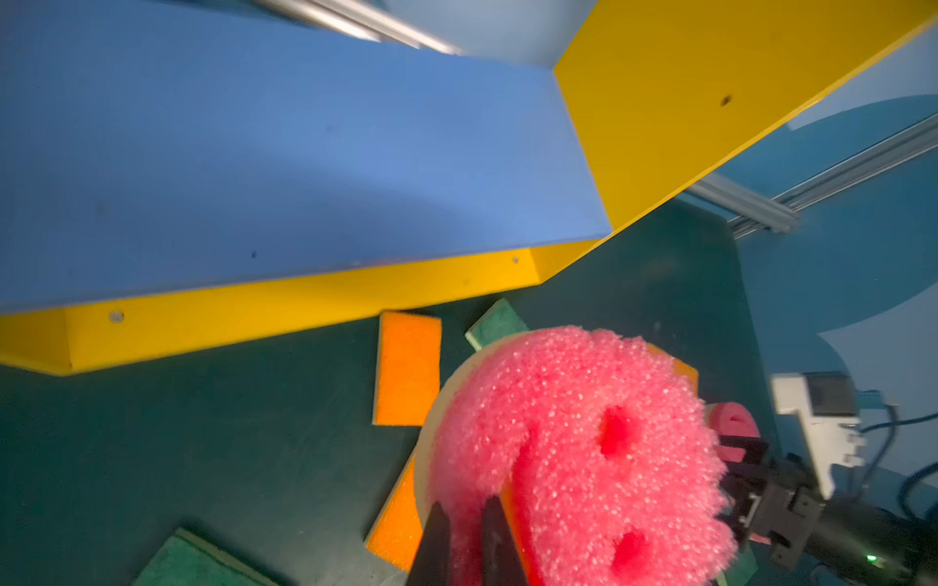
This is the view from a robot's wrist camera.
the orange sponge at (412, 334)_width ... 7 centimeters
point-to-point distance the green sponge at (187, 562)–the orange sponge at (412, 334) ... 25 centimeters
depth reading for the pink sponge at (574, 416) ... 10 centimeters
the green sponge at (187, 562) z distance from camera ... 26 centimeters
